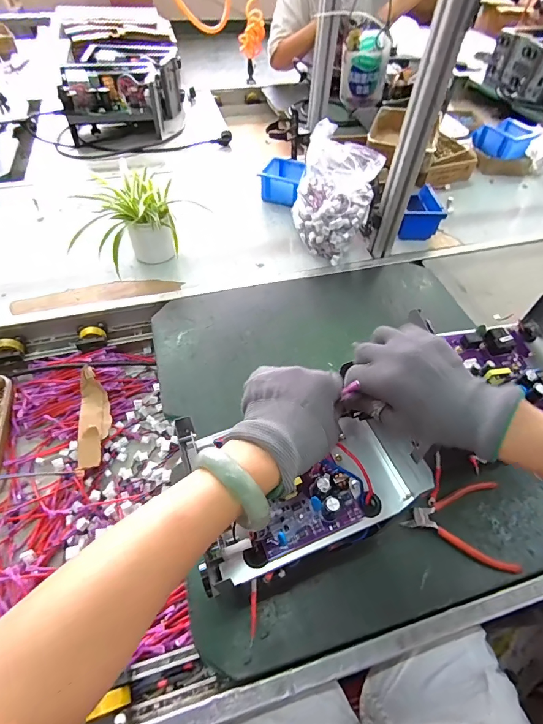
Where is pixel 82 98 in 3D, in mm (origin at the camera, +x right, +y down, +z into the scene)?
(-527, -735, 1048)

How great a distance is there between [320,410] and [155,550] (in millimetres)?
156

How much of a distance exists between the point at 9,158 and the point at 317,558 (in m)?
1.30

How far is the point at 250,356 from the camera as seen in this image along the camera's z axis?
65.3 centimetres

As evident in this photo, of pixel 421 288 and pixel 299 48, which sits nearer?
pixel 421 288

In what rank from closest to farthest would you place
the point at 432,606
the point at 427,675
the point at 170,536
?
the point at 170,536 → the point at 432,606 → the point at 427,675

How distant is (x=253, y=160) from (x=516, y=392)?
108.7 cm

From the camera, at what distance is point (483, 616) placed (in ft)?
1.45

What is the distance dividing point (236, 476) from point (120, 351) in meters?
0.56

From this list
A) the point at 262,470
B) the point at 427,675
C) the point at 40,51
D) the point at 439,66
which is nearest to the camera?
the point at 262,470

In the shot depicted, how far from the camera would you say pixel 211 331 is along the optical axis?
695mm

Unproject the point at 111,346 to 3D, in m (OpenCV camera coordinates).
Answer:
(-0.309, -0.029, 0.725)

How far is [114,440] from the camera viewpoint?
63.8 centimetres

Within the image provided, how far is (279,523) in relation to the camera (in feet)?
1.18

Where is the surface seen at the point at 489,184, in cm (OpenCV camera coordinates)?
(62.6, -51.0, 107.7)

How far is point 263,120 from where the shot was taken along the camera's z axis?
1.52m

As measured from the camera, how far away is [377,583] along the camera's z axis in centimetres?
45.7

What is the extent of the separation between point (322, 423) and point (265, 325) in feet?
1.36

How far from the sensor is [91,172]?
1.01 metres

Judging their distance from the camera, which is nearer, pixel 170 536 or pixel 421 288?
pixel 170 536

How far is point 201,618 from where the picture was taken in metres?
0.43

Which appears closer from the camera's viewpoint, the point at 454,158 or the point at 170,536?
the point at 170,536

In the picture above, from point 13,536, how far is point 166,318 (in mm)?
414
